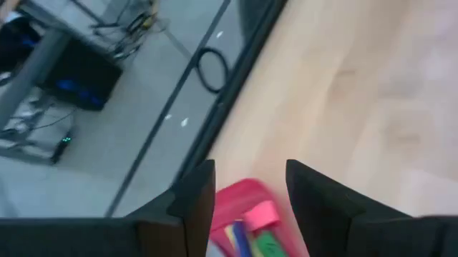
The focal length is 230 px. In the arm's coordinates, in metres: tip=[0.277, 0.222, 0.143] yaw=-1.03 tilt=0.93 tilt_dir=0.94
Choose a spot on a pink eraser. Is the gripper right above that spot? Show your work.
Pink eraser: pixel (261, 216)
Where the gripper would land: (312, 212)
Gap right in the image ≈ -0.045 m
Gap up in the image ≈ -0.003 m
Image right, in the arm's axes = (cos(yaw), sin(yaw)) = (cos(-1.03), sin(-1.03)) = (0.515, -0.857)
Image up, in the arm's axes = (-sin(yaw), cos(yaw)) = (0.857, 0.515)
Move = gap right · image right + gap up · image up = -0.045 · (0.515, -0.857) + (-0.003) · (0.857, 0.515) = (-0.026, 0.037) m
Target = tip + move = (0.277, 0.222) + (-0.026, 0.037) = (0.251, 0.259) m
Length of the move = √((-0.026)² + 0.037²) = 0.045 m
Lined up (within 0.02 m)? 0.045 ≥ 0.02, so no
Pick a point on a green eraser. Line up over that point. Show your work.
Green eraser: pixel (268, 243)
Where the gripper would land: (312, 212)
Gap right in the image ≈ -0.044 m
Gap up in the image ≈ -0.027 m
Image right, in the arm's axes = (cos(yaw), sin(yaw)) = (cos(-1.03), sin(-1.03)) = (0.515, -0.857)
Image up, in the arm's axes = (-sin(yaw), cos(yaw)) = (0.857, 0.515)
Move = gap right · image right + gap up · image up = -0.044 · (0.515, -0.857) + (-0.027) · (0.857, 0.515) = (-0.046, 0.024) m
Target = tip + move = (0.277, 0.222) + (-0.046, 0.024) = (0.231, 0.246) m
Length of the move = √((-0.046)² + 0.024²) = 0.052 m
Lined up before the move (within 0.02 m)? 0.052 ≥ 0.02, so no
